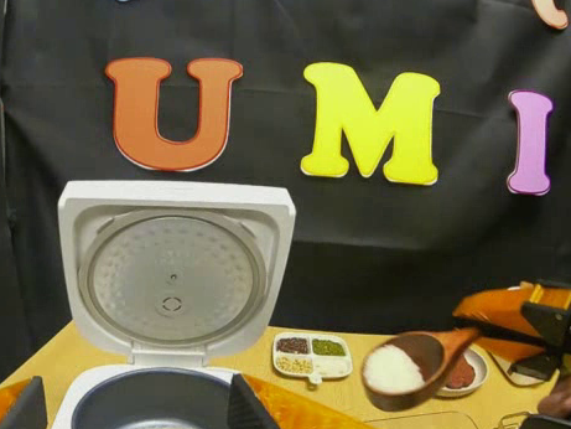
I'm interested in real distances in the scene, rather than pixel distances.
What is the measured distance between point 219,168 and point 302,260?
30.8cm

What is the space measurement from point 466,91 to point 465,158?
186 mm

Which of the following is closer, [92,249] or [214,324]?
[92,249]

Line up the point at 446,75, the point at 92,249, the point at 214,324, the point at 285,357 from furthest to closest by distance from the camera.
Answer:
the point at 446,75
the point at 285,357
the point at 214,324
the point at 92,249

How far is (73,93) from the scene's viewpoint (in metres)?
0.77

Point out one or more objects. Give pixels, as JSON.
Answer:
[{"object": "wooden spoon", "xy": [415, 370]}]

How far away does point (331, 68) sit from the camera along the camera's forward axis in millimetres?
842

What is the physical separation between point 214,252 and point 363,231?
0.60m

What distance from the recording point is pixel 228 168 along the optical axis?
867 mm

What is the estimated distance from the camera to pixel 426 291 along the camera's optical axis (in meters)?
0.96

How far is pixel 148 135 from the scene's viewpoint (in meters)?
0.83

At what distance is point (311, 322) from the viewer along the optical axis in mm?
963

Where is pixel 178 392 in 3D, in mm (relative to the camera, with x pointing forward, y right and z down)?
(407, -109, 236)

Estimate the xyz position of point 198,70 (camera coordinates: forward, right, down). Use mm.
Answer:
(811, -174, -365)

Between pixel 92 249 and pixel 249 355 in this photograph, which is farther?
pixel 249 355

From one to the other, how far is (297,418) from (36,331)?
3.447 ft

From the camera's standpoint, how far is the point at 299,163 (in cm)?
88.3

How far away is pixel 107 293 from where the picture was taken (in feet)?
1.21
